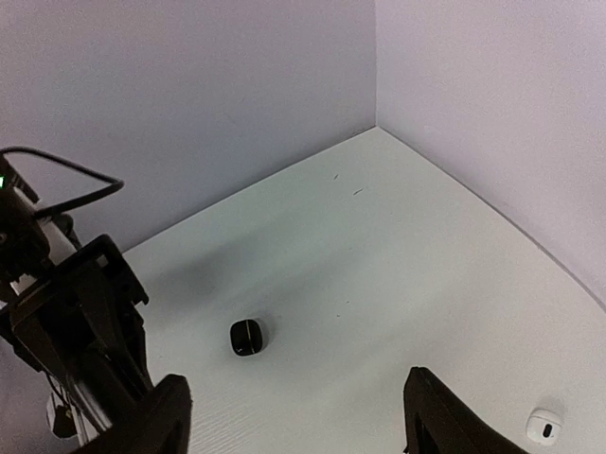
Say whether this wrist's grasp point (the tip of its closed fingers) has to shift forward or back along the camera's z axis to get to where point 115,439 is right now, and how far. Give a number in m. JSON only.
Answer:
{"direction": "back", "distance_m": 0.036}

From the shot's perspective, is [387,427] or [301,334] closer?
[387,427]

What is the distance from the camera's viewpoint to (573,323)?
0.380 m

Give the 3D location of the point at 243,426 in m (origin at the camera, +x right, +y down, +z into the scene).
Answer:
(-0.070, 0.264, 0.375)

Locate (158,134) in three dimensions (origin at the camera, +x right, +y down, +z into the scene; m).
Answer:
(-0.238, -0.161, 0.513)

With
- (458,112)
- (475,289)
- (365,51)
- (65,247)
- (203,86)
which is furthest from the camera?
(365,51)

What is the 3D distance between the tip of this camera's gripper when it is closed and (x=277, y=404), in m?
0.351

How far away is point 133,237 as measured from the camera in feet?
1.987

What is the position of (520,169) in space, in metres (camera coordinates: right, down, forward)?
(0.398, -0.103, 0.479)

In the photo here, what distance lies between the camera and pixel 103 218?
1.777ft

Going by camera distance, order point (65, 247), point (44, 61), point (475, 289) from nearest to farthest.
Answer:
point (65, 247) < point (44, 61) < point (475, 289)

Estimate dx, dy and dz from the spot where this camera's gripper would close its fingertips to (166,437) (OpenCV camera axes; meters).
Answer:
(-0.037, 0.009, -0.017)

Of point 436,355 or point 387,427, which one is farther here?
point 436,355

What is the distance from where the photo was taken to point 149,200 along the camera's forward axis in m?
0.577

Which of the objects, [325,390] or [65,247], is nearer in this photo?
[65,247]

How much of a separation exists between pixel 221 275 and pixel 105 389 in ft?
1.383

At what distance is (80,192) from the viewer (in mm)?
485

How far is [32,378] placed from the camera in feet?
1.371

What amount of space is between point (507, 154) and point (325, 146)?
408 mm

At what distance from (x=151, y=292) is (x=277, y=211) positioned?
279mm

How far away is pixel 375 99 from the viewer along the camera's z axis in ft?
2.425

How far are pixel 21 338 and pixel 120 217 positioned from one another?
473 mm

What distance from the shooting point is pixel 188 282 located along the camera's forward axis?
0.537m

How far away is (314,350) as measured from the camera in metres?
0.435

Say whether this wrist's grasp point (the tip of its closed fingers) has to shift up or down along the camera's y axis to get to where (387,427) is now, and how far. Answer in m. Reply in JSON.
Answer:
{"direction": "down", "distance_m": 0.202}

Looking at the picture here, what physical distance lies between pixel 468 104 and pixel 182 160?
54.1cm

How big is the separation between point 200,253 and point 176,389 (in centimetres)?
50.6
